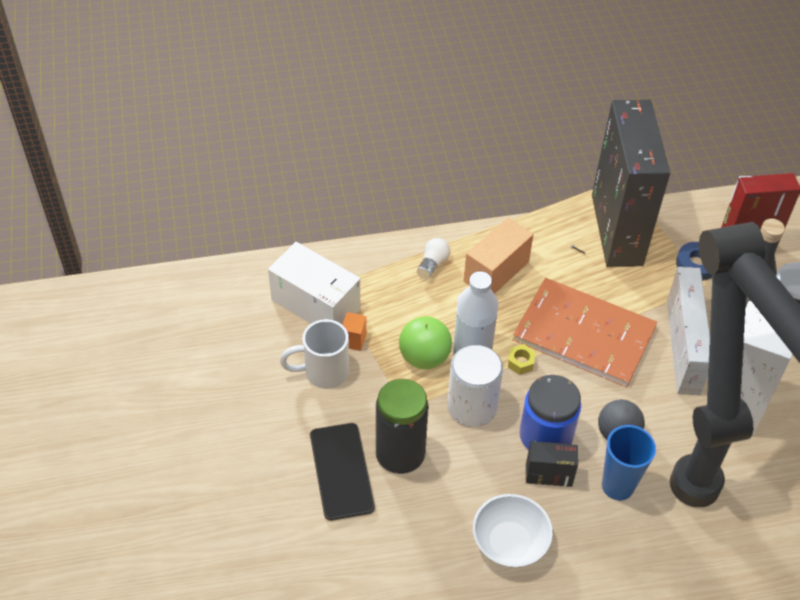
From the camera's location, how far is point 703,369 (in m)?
1.66

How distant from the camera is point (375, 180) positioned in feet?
10.70

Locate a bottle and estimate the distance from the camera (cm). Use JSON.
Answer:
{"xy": [476, 314], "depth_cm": 164.0}

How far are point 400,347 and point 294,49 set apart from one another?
2.12 meters

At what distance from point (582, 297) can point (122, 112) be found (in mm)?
2038

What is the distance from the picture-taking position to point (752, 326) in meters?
1.55

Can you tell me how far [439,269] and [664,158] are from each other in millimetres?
397

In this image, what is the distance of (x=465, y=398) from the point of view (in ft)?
5.30

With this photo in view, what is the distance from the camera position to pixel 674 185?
3.27 metres

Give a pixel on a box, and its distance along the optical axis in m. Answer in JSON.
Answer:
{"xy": [500, 254], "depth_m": 1.787}

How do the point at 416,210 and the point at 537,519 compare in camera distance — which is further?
the point at 416,210

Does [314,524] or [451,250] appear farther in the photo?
[451,250]

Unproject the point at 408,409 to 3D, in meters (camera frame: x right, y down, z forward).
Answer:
(0.011, 0.146, 1.519)

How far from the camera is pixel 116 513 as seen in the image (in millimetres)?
1578

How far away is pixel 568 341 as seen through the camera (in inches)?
69.08

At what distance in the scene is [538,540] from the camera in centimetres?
155.1

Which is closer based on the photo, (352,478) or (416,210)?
(352,478)

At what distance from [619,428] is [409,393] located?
289 millimetres

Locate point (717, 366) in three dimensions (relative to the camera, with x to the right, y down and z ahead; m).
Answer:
(0.398, 0.083, 1.432)
